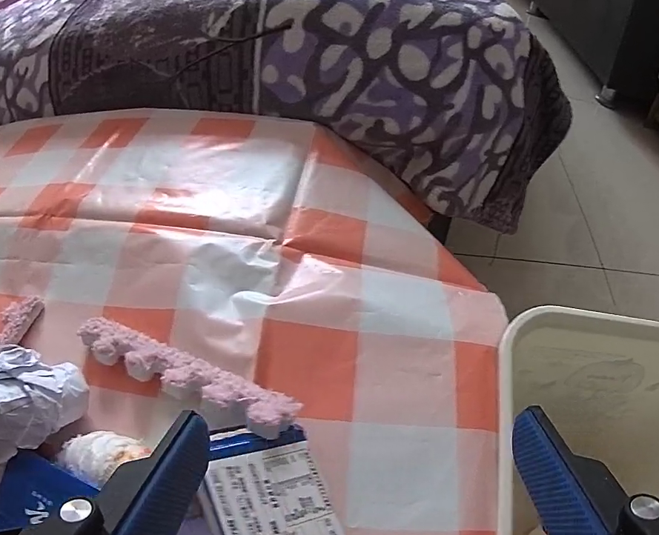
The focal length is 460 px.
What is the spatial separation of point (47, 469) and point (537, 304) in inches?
23.61

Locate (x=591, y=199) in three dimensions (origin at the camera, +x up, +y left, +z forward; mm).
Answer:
(134, -484, 744)

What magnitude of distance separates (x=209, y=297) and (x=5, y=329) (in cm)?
14.9

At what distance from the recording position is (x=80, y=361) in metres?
0.250

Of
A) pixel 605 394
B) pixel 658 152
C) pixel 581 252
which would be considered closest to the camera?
pixel 605 394

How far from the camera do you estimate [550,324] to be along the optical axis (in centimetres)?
27.3

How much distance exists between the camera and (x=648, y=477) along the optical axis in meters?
0.321

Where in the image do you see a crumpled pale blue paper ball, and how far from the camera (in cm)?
(15,404), 18.0 cm

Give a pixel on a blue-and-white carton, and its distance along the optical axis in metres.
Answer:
[282,534], 0.170 metres

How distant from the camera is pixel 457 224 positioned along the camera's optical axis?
688 millimetres

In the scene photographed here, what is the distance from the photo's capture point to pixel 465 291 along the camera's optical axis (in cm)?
30.4

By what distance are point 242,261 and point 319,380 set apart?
0.096 meters

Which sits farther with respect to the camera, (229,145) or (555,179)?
(555,179)

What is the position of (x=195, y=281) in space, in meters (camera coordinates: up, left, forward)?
(-0.008, 0.084, 0.278)

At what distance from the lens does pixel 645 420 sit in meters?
0.333

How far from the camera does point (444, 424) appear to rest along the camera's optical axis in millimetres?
227

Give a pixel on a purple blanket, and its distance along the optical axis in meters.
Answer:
(238,30), 0.409 meters

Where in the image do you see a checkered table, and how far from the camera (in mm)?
(193, 253), 291 mm

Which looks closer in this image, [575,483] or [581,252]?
[575,483]

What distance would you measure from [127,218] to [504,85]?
36.1cm

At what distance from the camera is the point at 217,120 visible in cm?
41.2
